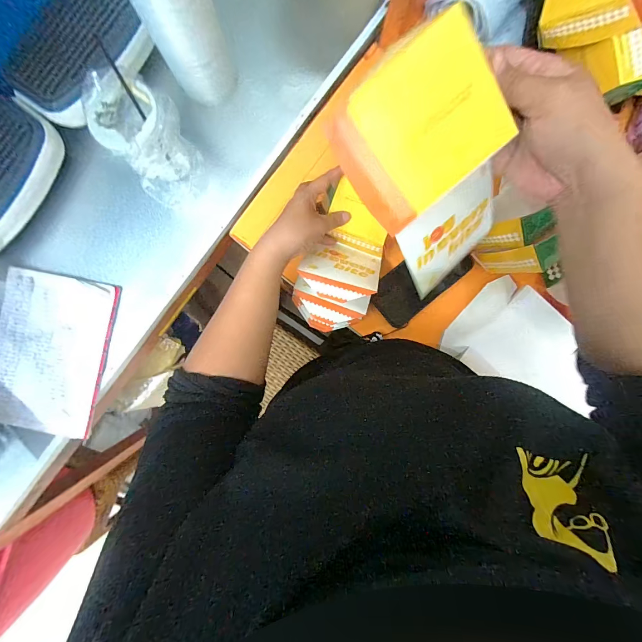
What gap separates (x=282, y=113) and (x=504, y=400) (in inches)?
20.50

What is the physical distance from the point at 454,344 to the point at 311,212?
1.043ft

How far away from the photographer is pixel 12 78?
0.443m

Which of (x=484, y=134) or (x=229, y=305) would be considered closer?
(x=484, y=134)

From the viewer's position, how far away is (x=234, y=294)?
15.03 inches

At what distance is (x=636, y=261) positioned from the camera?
241mm

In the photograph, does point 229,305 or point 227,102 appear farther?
point 227,102

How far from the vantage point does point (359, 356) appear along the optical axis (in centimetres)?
42.7

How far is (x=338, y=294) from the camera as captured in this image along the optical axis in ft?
1.354

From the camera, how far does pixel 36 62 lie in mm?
452

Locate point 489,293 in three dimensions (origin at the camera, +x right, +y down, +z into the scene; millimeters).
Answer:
(276, -45, 533)

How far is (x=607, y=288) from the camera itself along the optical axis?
265 millimetres

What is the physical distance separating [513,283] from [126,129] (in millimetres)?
618

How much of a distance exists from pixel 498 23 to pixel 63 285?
76.4cm

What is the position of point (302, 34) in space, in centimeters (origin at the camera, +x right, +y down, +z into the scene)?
(-3.7, -58.0, 65.7)

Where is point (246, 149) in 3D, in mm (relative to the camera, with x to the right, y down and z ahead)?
(-122, -278, 528)

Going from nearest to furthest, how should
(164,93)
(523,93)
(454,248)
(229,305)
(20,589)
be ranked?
(523,93) < (454,248) < (229,305) < (164,93) < (20,589)

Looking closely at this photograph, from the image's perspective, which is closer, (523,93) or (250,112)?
(523,93)

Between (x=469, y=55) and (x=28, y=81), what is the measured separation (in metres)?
0.580

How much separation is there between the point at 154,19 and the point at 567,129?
0.468 metres

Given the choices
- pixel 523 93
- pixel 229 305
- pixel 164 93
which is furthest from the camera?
pixel 164 93

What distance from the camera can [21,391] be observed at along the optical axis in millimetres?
510

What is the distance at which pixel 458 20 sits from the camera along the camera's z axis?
20.0cm
